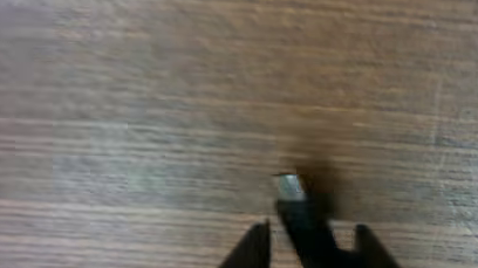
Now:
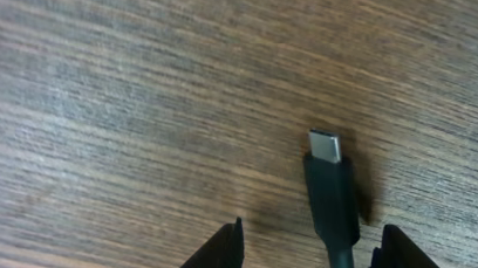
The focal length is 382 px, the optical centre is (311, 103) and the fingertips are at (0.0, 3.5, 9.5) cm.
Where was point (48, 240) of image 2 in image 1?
out of view
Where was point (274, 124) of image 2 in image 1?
[251, 170]
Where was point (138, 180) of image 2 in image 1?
[152, 243]
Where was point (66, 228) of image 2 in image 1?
out of view
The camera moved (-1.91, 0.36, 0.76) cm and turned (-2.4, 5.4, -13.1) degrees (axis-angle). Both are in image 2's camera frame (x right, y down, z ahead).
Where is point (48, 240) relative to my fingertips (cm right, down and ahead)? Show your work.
Match in image 1: out of view, so can't triangulate
Estimated depth: about 10.7 cm
Right of the camera = (x - centre x) * depth / focal length = (48 - 311) * 10.7 / 382 = -7.4 cm
Down from the camera = (y - centre y) * depth / focal length = (240 - 103) * 10.7 / 382 = 3.8 cm
Offset = (right, down, depth) - fingertips = (-7.4, 3.8, 10.7) - (0.0, 3.5, 9.5) = (-7.4, 0.3, 1.2) cm
Between the fingers? no
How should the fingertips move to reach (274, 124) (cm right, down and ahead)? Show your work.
Match in image 1: (251, 170)
Lens distortion: small
Corrected for the turn = (251, 170) rotated by (2.4, -5.4, 13.1) degrees = (202, 135)
Disparity in x = 202 - 274 = -72 px
Pixels from centre = 202 - 311 = -109 px
Depth = (focal length * move right - pixels from centre * move ahead) / disparity = (382 * (-1.91) - (-109) * 0.76) / (-72) = (-729.62 - (-82.84)) / (-72) = -646.78 / (-72) = 9.0 cm
Right of the camera = (x - centre x) * depth / focal length = (274 - 311) * 9.0 / 382 = -0.9 cm
Down from the camera = (y - centre y) * depth / focal length = (124 - 103) * 9.0 / 382 = 0.5 cm
Offset = (right, down, depth) - fingertips = (-0.9, 0.5, 9.0) - (0.0, 3.5, 9.5) = (-0.9, -3.0, -0.5) cm
Between the fingers? no
